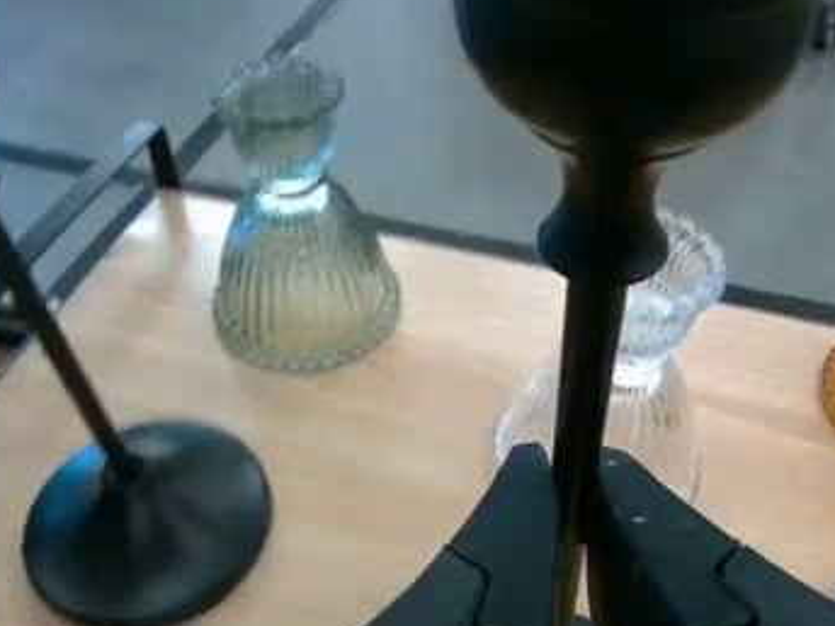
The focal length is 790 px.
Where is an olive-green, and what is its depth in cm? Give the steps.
Pixel: (299, 241)
Edges: (307, 61), (307, 372)
Size in the image = 372 - 61 = 311 px
Physical size ≈ 10.3 cm
Distance = focal length × physical size / size in the image = 790 × 10.3 / 311 = 26.2 cm
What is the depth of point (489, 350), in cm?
28.9
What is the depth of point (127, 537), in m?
0.212
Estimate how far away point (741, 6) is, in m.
0.067
